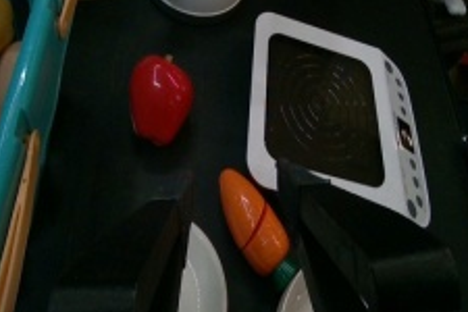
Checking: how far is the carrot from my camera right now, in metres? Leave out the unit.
0.243

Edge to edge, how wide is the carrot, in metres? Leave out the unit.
0.031

